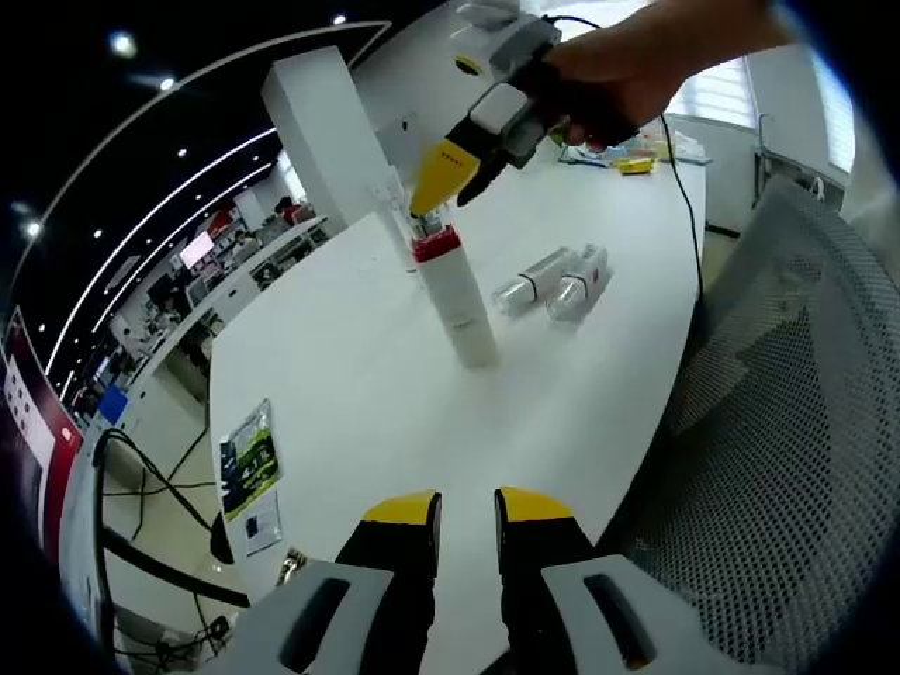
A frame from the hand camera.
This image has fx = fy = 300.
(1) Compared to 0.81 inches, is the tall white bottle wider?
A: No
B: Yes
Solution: B
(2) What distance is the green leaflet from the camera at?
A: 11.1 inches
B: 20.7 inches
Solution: A
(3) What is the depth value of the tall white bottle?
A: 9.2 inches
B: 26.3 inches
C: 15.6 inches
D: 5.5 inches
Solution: A
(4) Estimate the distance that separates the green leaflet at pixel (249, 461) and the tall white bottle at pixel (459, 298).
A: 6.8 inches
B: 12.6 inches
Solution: B
